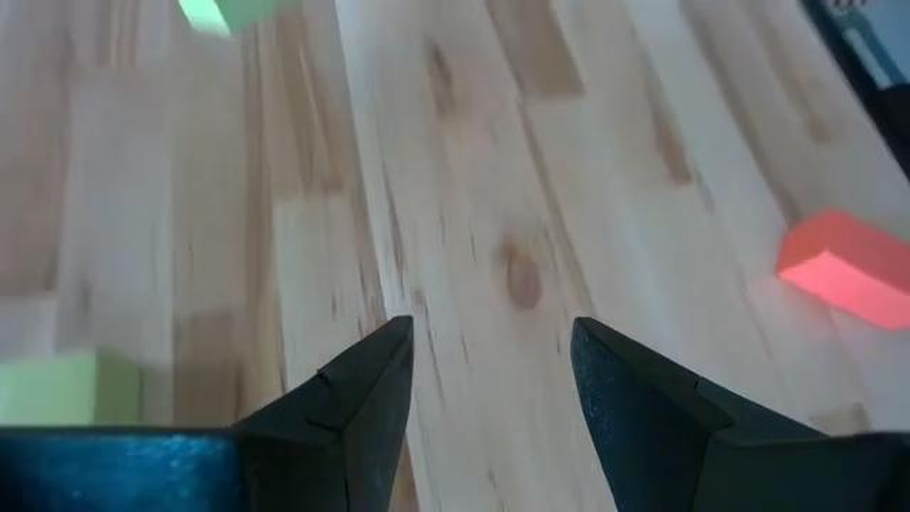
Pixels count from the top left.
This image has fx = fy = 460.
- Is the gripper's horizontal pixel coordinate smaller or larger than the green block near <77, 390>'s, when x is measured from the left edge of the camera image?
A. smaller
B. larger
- B.
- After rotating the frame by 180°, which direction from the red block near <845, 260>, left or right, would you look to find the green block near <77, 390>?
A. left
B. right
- B.
